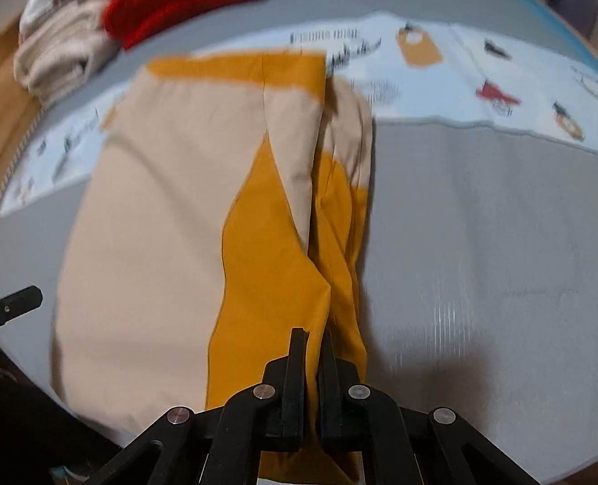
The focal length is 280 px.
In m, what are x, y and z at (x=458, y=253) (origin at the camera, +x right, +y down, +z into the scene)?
(0.137, 0.007, 0.212)

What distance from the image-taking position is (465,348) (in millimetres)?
182

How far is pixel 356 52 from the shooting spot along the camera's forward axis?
35.0 cm

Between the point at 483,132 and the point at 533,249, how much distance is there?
14.8 centimetres

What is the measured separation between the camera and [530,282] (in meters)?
0.18

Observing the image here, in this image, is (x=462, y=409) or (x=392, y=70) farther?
(x=392, y=70)

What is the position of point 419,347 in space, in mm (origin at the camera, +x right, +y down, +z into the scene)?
(94, 81, 192)

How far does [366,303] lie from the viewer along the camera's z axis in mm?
215

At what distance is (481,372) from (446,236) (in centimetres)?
12.2

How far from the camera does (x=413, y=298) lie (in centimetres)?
20.7

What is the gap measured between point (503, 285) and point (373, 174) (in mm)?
161

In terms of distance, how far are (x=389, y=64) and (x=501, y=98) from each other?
0.17 metres

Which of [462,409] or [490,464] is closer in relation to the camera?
[490,464]

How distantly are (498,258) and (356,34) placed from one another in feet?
1.38

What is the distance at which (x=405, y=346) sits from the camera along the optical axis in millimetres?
195

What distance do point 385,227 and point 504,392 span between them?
18.2cm

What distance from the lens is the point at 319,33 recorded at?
1.298 ft

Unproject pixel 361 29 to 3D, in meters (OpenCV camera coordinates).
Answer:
(0.105, -0.386, 0.379)

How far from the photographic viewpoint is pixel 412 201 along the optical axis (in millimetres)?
239

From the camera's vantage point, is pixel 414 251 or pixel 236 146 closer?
pixel 236 146

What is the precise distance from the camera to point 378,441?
0.05 meters

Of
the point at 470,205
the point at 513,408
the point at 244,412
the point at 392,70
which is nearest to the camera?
the point at 244,412

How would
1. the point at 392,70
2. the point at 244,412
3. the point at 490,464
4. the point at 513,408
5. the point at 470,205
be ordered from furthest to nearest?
the point at 392,70
the point at 470,205
the point at 513,408
the point at 244,412
the point at 490,464
